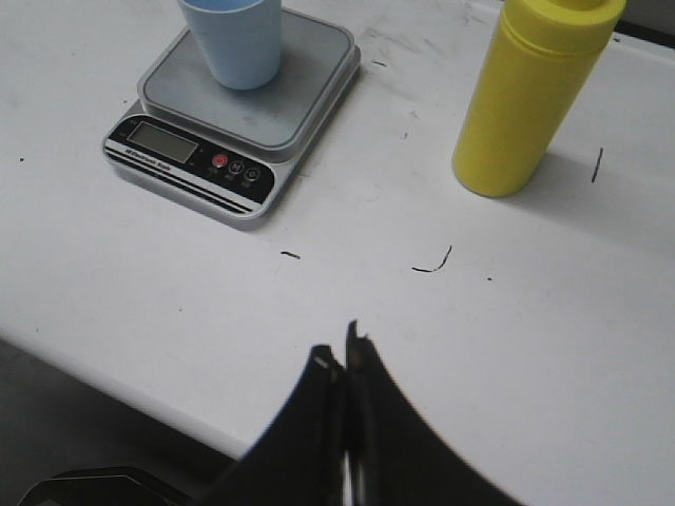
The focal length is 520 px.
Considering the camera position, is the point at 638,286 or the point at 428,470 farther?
the point at 638,286

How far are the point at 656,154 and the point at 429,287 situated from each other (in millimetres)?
234

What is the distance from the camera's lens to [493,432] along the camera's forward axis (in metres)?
0.331

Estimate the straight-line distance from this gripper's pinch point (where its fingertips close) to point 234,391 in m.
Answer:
0.246

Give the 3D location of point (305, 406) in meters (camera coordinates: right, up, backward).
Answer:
(-0.005, -0.027, -0.085)

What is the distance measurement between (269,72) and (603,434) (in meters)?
0.346

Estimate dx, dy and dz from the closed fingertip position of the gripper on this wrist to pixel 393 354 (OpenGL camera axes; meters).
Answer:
(0.038, -0.046, -0.239)

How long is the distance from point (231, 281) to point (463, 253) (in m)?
0.175

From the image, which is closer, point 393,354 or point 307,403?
point 307,403

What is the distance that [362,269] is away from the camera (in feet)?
1.266

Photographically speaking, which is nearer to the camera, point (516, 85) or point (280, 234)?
point (516, 85)

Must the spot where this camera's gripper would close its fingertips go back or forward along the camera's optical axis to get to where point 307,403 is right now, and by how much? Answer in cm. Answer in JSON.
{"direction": "back", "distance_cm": 3.0}

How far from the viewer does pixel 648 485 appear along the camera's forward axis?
31.7cm

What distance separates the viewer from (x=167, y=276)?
381 millimetres

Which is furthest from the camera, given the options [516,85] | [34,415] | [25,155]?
[34,415]

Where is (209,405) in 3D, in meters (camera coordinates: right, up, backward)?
(-0.081, -0.107, -0.338)

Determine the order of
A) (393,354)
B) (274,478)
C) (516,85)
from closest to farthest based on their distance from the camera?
1. (274,478)
2. (516,85)
3. (393,354)

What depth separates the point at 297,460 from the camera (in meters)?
0.071

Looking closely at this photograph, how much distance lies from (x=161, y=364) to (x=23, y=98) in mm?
284

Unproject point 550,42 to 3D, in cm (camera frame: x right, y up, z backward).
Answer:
(11.3, 10.4, -27.5)

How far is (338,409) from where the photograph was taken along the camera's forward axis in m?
0.087

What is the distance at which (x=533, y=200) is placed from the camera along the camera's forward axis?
0.416 m

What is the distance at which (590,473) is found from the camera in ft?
1.051

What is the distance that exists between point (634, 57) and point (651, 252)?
0.689 ft

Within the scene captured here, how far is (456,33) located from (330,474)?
0.510 meters

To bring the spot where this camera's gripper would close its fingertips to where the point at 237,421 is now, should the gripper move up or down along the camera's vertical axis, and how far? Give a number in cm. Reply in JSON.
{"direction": "down", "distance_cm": 8.3}

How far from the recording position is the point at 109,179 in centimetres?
42.1
